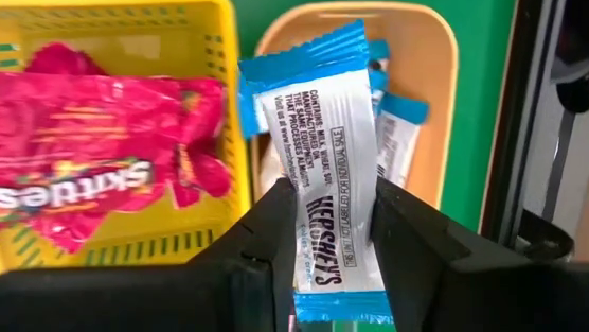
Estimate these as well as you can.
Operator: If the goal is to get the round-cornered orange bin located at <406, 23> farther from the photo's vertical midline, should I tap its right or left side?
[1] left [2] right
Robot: 1
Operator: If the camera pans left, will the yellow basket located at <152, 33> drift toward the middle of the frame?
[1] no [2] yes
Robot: 2
